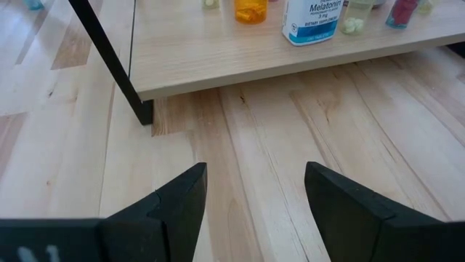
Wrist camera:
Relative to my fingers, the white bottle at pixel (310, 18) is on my right.
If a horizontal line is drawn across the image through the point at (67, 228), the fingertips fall above it.
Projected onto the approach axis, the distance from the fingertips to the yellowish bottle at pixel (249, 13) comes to 21 cm.
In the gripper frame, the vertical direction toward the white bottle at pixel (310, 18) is up.
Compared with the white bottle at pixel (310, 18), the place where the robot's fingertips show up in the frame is lower.
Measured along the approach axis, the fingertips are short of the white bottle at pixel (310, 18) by 15 cm.
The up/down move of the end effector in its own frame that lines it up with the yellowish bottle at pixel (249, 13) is 9 cm up.
